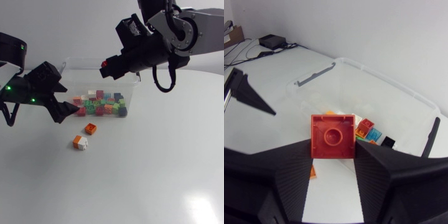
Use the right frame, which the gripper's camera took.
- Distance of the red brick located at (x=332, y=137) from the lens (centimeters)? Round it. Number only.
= 10
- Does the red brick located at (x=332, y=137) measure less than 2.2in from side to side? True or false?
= true
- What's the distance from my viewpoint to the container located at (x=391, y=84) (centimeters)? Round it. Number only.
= 30
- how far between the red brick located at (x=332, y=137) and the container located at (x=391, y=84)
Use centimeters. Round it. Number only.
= 24
